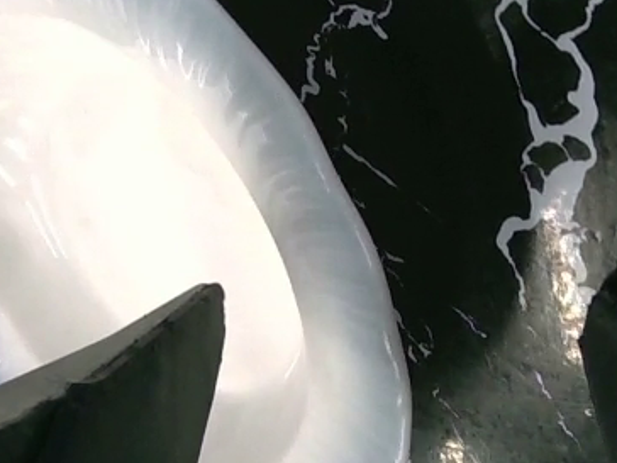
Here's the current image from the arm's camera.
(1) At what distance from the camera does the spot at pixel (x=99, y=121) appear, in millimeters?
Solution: Around 202 millimeters
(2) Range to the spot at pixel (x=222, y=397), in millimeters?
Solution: Around 224 millimeters
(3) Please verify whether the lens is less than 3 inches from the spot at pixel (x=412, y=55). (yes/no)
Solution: No
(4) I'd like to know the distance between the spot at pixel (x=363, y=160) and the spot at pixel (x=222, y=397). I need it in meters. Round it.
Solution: Around 0.10 meters
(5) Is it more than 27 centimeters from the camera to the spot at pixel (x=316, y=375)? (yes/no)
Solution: No
